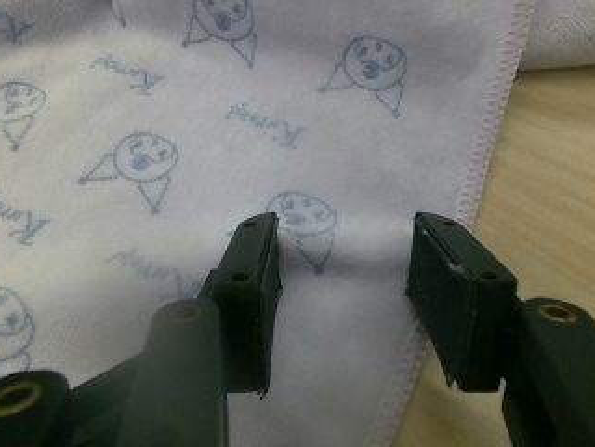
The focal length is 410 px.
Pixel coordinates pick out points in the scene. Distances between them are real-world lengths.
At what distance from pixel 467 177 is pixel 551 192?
0.033 metres

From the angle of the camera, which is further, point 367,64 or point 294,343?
point 367,64

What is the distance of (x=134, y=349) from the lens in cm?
10.8

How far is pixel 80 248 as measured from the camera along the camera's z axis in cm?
12.3

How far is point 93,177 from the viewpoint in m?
0.133

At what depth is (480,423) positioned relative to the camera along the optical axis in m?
0.103

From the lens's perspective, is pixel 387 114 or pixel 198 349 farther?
pixel 387 114

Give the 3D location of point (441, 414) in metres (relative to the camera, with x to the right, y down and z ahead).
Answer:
(0.037, 0.049, 0.102)

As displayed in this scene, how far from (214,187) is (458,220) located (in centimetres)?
7.3

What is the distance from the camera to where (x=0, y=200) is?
0.132 m

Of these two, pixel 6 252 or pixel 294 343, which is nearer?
pixel 294 343

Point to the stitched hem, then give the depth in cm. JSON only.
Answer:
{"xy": [484, 159], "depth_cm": 11.4}

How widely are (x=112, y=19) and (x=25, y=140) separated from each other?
58mm

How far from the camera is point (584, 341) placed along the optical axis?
0.058 metres

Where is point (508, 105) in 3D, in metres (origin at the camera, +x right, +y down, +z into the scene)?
(0.067, -0.037, 0.125)

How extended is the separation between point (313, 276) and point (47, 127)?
109mm

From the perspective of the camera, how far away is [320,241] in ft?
0.344

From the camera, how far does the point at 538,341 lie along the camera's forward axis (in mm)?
59
